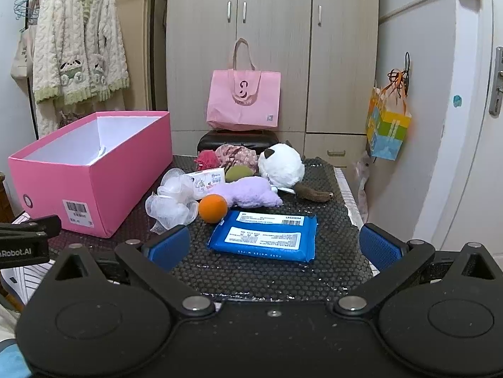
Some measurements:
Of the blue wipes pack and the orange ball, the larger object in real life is the blue wipes pack.
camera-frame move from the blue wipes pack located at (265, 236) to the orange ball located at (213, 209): 7.0 cm left, 3.0 cm up and 2.5 cm forward
